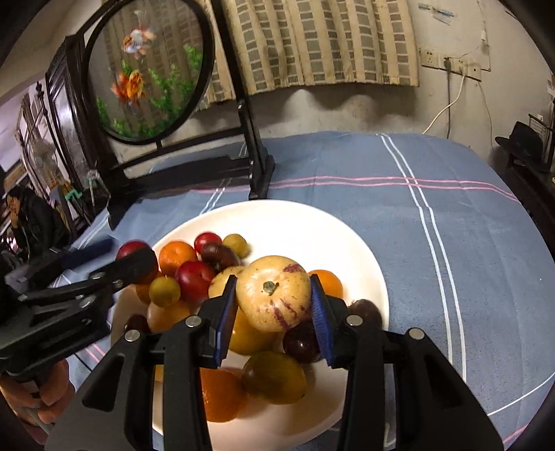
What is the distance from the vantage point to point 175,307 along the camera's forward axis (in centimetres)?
16.3

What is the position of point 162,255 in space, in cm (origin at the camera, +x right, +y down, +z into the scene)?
(-12.1, 3.1, 20.5)

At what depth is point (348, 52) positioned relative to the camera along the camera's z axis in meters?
0.554

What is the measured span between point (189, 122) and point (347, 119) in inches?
30.76

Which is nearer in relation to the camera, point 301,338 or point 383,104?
point 301,338

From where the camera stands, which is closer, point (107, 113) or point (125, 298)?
point (125, 298)

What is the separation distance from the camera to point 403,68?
48.8cm

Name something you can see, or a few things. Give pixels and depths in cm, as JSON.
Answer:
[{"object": "blue-clothed counter", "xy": [451, 215], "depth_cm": 18.7}, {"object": "white plate", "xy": [347, 243], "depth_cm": 18.4}]

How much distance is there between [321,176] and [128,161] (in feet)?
1.215

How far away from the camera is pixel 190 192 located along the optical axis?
373 mm

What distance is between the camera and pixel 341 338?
0.070 m

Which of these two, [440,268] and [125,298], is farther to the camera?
[125,298]

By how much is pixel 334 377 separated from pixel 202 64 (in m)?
0.374

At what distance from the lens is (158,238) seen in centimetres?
28.6

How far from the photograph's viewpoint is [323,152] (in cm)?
36.2

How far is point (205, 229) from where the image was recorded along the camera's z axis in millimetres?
251

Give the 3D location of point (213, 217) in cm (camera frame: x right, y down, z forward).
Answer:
(-7.5, -1.1, 25.5)

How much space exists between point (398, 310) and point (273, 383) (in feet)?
0.371
